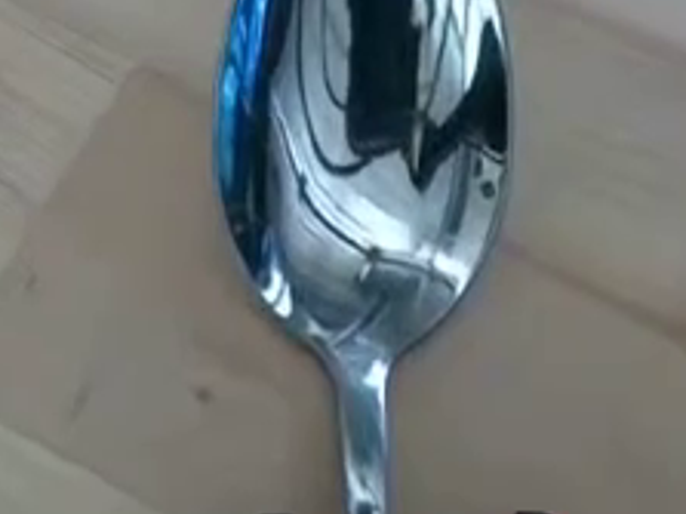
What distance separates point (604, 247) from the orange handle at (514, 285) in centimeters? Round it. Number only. can't see any orange handle
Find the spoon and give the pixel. (364, 100)
